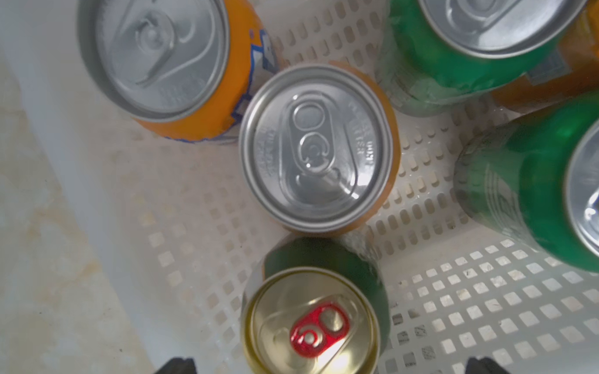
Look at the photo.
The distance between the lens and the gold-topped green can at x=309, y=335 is 11 cm.
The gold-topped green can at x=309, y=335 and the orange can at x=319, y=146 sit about 7 cm from each other.
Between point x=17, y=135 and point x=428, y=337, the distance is 34 cm.
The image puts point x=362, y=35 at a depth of 20 cm.
